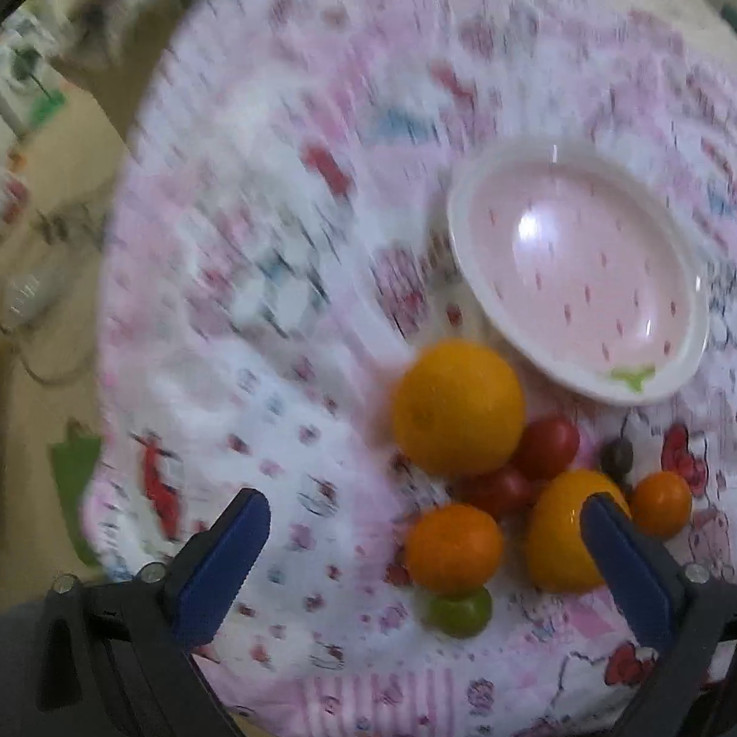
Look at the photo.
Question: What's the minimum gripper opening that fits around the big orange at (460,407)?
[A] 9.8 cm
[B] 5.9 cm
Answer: B

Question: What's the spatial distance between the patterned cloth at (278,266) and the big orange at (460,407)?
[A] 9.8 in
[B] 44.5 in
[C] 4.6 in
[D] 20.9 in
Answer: C

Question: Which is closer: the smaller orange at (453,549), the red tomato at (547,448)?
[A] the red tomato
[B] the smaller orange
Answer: B

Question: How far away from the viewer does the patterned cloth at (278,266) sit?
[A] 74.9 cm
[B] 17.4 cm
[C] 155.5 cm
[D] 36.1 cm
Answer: B

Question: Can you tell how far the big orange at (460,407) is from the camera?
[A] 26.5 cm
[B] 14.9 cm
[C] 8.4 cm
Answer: B

